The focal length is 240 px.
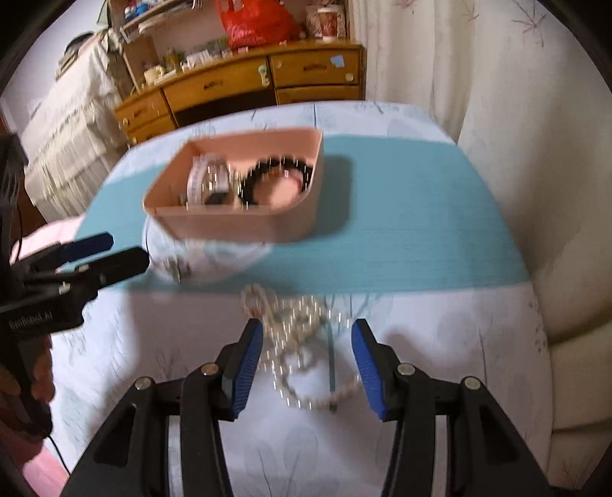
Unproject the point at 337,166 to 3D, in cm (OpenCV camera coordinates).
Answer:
(3.6, -11.1, 25.2)

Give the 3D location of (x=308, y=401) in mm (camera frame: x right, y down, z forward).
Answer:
(1, 94, 138)

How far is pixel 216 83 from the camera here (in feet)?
2.265

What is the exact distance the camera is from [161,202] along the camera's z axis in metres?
0.217

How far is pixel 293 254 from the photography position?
0.197m

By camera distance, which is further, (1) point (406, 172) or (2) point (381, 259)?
(1) point (406, 172)

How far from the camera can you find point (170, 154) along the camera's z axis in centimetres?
33.0

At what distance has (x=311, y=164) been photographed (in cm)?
25.4

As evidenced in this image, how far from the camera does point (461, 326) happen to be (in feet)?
0.489

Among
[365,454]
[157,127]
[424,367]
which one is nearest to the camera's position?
[365,454]

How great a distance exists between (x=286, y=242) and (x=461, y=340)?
16.6 cm

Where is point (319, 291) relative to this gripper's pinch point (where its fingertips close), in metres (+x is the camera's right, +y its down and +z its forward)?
(0.009, -0.015, 0.049)

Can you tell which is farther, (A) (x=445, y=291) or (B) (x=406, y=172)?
(B) (x=406, y=172)

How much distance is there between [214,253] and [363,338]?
160mm

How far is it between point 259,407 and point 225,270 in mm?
116

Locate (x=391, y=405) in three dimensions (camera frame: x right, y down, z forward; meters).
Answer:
(0.028, 0.048, 0.064)

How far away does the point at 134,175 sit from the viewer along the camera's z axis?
31.9cm

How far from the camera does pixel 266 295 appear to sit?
7.11 inches

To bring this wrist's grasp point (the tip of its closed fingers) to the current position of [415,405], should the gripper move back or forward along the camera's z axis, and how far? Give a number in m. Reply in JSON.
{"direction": "back", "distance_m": 0.072}

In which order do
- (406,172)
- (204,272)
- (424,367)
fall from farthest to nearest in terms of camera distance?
(406,172) → (204,272) → (424,367)

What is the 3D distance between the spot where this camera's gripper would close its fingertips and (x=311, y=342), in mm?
36

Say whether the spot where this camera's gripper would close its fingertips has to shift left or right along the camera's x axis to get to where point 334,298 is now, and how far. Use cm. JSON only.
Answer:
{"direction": "right", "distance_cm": 1.9}

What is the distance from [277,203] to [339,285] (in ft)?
0.342

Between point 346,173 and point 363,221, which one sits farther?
point 346,173

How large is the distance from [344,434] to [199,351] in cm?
12.4

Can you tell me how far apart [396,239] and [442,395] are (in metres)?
0.150

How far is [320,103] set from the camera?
0.359 m
